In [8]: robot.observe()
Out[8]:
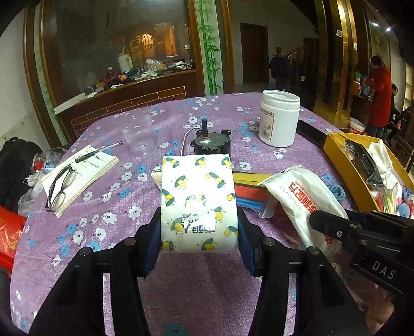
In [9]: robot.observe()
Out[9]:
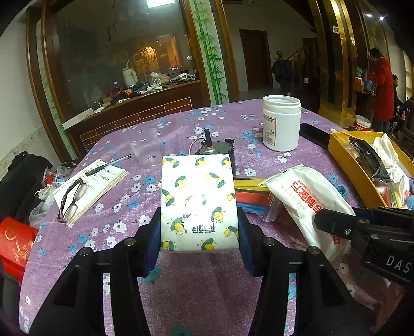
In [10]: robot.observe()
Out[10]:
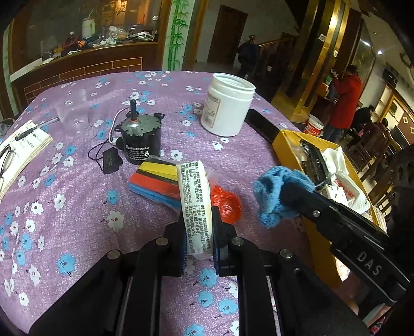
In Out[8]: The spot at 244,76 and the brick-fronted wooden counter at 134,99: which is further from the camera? The spot at 244,76.
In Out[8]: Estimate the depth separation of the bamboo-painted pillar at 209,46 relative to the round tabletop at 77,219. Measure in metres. 0.800 m.
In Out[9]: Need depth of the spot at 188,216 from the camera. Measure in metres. 0.100 m.
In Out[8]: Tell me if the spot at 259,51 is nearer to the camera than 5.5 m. Yep.
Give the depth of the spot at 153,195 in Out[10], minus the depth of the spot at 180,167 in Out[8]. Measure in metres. 0.055 m.
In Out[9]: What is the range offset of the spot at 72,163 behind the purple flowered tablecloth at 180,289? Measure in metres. 0.853 m.
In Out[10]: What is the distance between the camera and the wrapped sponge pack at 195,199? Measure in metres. 0.097 m.
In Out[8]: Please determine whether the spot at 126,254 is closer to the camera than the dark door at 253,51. Yep.
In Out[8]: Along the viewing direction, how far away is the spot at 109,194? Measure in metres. 0.236 m.
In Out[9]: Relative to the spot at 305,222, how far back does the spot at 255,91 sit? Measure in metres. 3.971 m.
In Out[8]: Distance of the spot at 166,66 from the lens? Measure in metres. 0.992 m.
